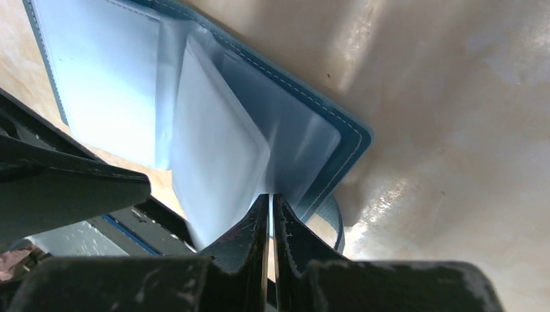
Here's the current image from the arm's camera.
farther from camera: the surface at (14, 205) than the surface at (217, 44)? True or false?
false
farther from camera: the surface at (210, 19) than the surface at (360, 218)? True or false?
false
farther from camera: the surface at (6, 27) than the surface at (254, 213)? True or false?
true
Quick one: depth of the surface at (219, 23)?
approx. 11.5 cm
how far the surface at (219, 23) from the surface at (217, 44)
approx. 0.8 cm
